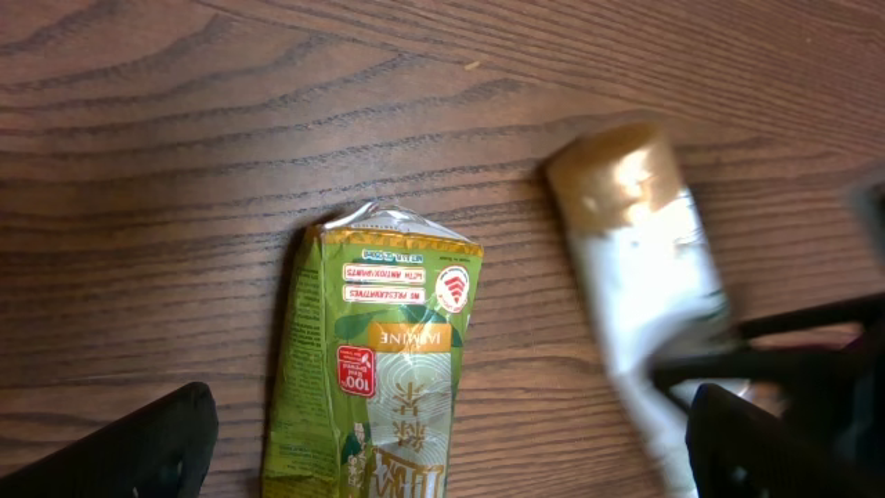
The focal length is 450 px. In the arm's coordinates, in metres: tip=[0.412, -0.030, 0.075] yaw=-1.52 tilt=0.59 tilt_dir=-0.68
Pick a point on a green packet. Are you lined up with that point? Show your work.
Green packet: at (385, 275)
Spot straight below the gripper: (386, 362)
Error right in the picture ~ -0.001 m
Error up in the picture ~ 0.025 m
Picture right, in the arm's axes = (cos(yaw), sin(yaw)) = (cos(-1.52), sin(-1.52)) = (0.051, -0.999)
Picture up, in the arm's axes = (-sin(yaw), cos(yaw)) = (0.999, 0.051)
Move = error right * picture right + error up * picture up = -0.001 * (0.051, -0.999) + 0.025 * (0.999, 0.051) = (0.025, 0.002) m
Goal = tip + move = (0.412, -0.030) + (0.025, 0.002) = (0.437, -0.028) m
Distance to move = sqrt(0.025**2 + 0.002**2) = 0.025 m
Lined up (within 0.02 m)? 0.025 >= 0.02, so no
